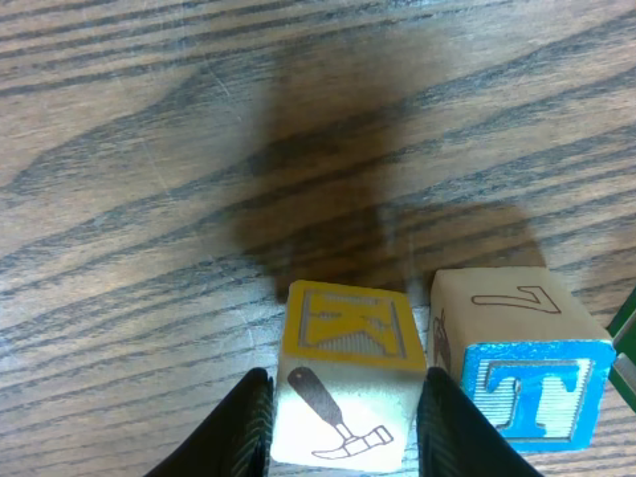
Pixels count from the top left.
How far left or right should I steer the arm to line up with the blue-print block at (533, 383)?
Estimate: 3.9 cm right.
